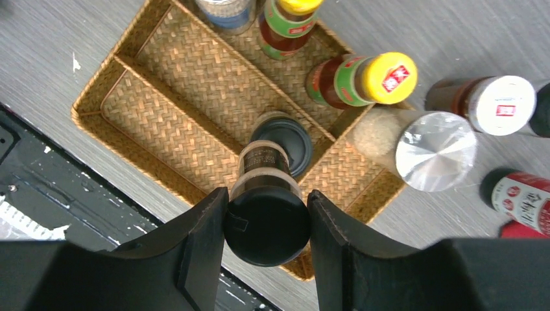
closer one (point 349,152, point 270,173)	point 270,173
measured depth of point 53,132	365 millimetres
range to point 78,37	339 millimetres
